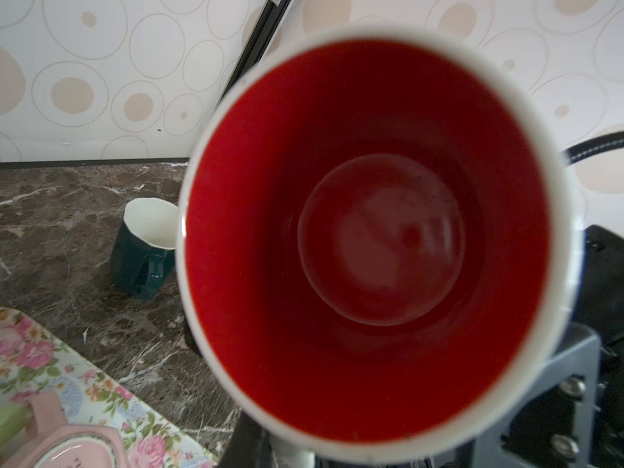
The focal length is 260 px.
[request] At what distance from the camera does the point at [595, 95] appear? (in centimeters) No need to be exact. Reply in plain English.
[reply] It's about 45 cm away.
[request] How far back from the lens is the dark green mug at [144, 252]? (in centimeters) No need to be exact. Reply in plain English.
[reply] The dark green mug at [144, 252] sits about 29 cm away.
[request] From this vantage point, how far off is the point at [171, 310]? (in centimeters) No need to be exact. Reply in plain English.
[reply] That's 37 cm.
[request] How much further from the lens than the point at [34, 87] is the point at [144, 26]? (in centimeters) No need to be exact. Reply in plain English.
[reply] By about 6 cm.
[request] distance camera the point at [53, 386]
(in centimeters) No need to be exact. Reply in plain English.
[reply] Looks like 24 cm.
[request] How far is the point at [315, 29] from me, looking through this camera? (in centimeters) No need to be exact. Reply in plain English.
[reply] 56 cm, roughly.
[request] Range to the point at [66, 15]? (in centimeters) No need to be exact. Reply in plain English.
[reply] Around 32 cm.
